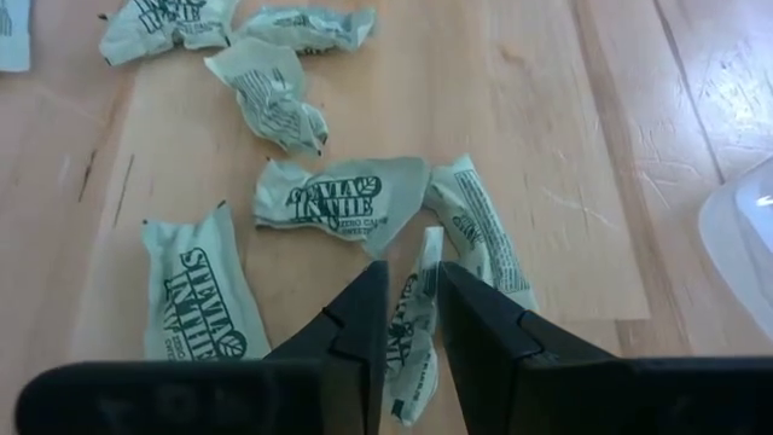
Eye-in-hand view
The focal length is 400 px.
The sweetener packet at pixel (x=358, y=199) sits 3.1 cm from the gripper's fingertips.
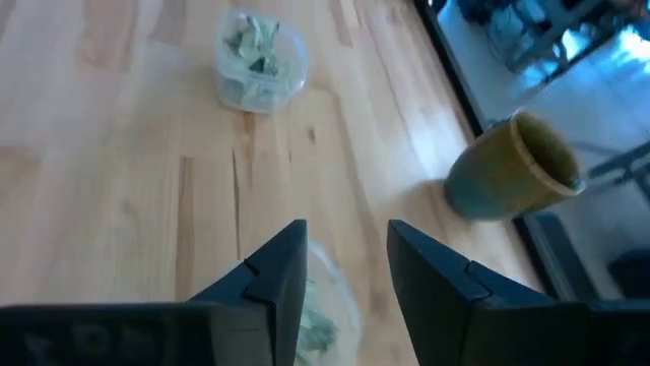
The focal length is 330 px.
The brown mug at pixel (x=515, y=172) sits 25.7 cm from the gripper's fingertips.
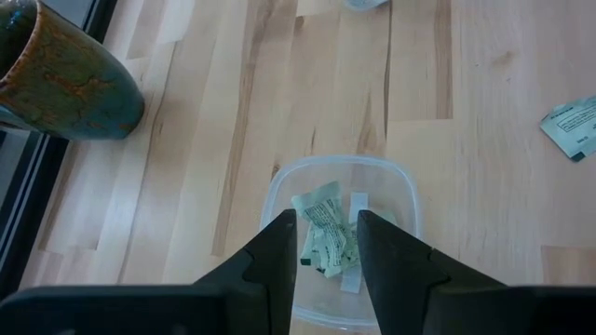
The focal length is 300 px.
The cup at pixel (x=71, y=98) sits 24.4 cm from the gripper's fingertips.
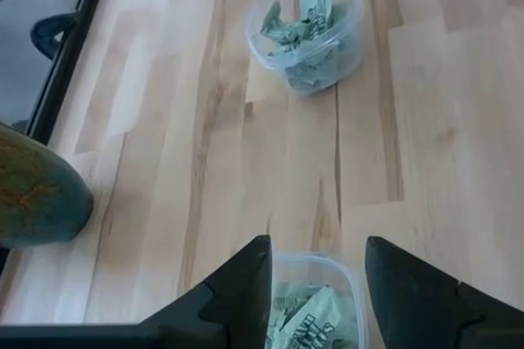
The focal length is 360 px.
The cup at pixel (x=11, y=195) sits 26.9 cm from the gripper's fingertips.
